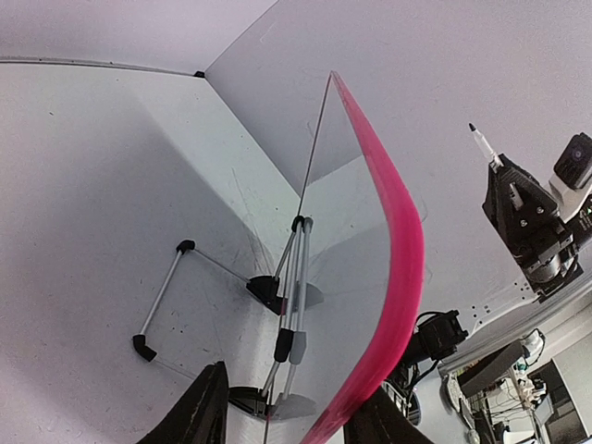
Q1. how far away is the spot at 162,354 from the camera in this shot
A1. Somewhere near 25 cm.

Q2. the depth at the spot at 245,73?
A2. The depth is 71 cm.

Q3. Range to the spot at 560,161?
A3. The camera is 23 cm from the spot at 560,161.

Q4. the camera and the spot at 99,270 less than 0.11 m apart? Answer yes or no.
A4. No.

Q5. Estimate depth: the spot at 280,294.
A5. It's about 41 cm away.

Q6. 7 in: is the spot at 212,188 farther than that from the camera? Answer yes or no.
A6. Yes.

